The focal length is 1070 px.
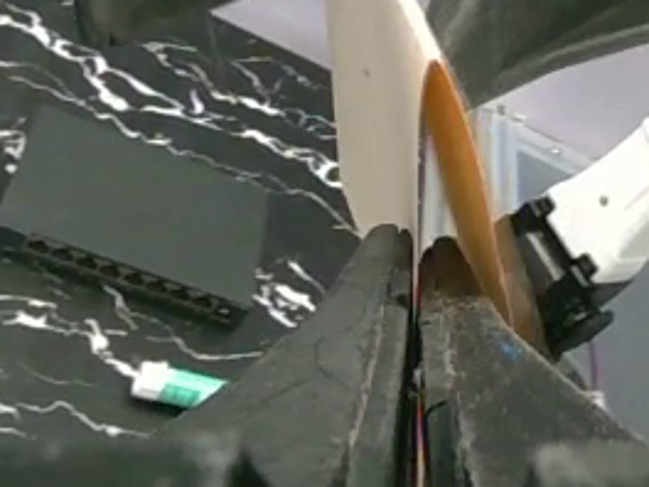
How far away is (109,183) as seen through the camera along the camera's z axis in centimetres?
67.6

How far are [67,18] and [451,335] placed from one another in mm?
735

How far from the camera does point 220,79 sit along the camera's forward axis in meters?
0.822

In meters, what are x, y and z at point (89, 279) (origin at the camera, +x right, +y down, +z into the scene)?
(-0.137, 0.019, 0.656)

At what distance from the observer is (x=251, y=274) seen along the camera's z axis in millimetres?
684

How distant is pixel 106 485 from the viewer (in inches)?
1.35

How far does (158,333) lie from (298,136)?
0.229m

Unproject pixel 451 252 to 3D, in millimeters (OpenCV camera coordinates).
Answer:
(15, 1, 124)

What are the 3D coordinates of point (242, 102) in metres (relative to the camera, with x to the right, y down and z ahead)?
(-0.061, -0.109, 0.819)

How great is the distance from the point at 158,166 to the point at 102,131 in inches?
1.65

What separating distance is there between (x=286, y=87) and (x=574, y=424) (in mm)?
790

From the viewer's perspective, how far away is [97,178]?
673 millimetres

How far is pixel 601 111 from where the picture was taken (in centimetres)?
95.7

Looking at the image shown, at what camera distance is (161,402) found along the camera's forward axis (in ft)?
2.056

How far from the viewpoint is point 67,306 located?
2.103 feet

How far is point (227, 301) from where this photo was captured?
2.185 feet
